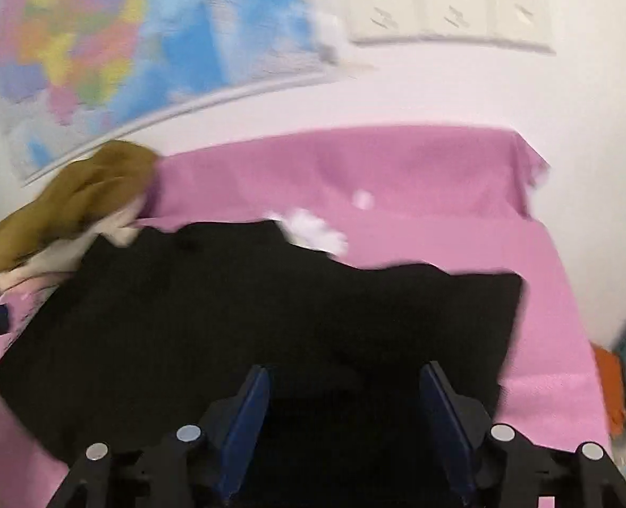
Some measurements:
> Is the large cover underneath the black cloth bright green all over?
No, it's pink.
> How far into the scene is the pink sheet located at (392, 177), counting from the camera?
Approximately 0.405 m
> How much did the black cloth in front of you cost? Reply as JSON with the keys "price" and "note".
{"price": null, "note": "The price can't be told from the photo."}
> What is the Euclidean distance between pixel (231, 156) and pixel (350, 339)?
Approximately 0.372 m
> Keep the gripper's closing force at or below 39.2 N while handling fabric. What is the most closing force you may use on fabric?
39.2 N
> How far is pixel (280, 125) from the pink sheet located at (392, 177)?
Approximately 0.169 m
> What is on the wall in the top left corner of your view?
It is a colorful map.
